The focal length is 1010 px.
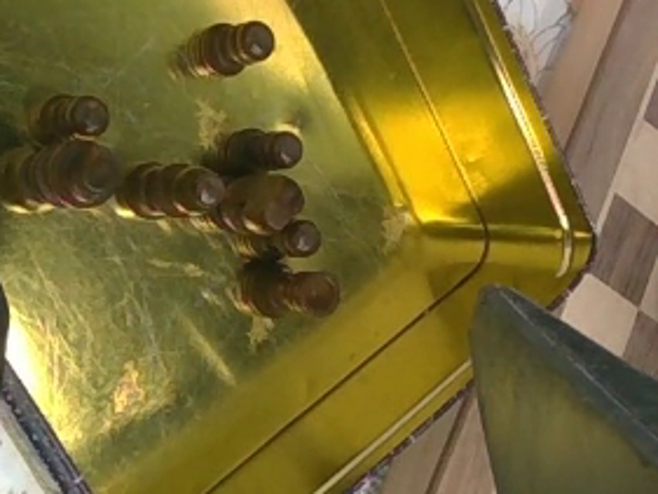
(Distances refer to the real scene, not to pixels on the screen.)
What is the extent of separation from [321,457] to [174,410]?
4.5 centimetres

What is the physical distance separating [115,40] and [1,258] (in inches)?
2.69

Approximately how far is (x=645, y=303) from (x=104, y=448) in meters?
0.200

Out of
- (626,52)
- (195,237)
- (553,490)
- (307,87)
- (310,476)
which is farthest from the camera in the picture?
(626,52)

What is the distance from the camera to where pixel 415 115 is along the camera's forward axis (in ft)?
1.057

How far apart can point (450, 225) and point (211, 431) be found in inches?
4.12

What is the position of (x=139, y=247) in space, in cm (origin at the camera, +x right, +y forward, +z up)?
(-5.4, 28.2, 0.0)

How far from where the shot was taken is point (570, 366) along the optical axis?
0.364 ft

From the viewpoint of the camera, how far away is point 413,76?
0.315 meters

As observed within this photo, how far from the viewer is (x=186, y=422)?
292 millimetres

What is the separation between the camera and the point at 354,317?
1.062 ft

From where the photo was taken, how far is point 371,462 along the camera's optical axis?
26.7 centimetres

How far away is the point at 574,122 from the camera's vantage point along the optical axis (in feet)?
1.154

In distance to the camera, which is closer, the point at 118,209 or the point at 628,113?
the point at 118,209

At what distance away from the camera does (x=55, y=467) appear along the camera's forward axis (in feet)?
0.726

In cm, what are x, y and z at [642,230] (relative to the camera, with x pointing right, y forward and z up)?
(11.1, 36.7, 0.6)

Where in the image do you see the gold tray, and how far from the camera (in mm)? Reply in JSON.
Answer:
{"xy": [36, 26], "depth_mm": 264}

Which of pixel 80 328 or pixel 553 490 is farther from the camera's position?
pixel 80 328
